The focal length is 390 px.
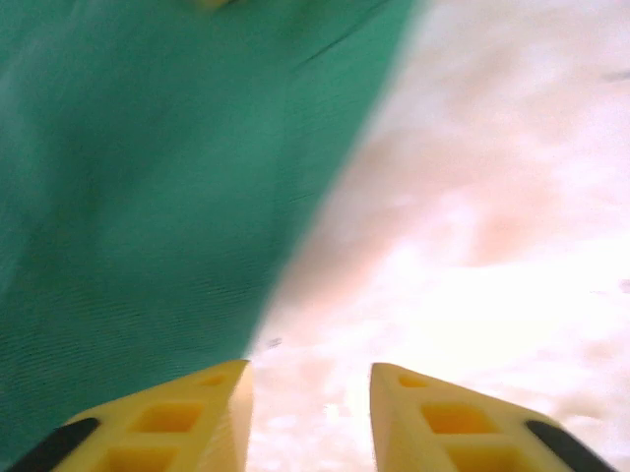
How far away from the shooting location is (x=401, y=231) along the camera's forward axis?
0.164 metres

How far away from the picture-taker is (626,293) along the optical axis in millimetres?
156

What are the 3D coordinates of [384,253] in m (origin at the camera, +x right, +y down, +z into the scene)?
(0.032, 0.006, 0.165)

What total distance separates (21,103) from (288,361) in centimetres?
15.3

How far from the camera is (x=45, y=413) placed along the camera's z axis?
160mm

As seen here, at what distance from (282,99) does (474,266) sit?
0.345 ft

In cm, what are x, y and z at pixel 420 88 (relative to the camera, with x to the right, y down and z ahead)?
(4.5, -6.1, 15.6)

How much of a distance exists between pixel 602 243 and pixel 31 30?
0.240 meters

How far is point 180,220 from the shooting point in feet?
0.516

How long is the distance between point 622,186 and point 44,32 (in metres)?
0.232

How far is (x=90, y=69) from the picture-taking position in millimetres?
148

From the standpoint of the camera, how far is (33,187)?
0.156 meters

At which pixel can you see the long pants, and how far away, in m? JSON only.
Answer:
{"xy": [148, 197], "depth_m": 0.155}

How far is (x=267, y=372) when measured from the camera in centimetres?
17.8

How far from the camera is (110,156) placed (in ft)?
0.501
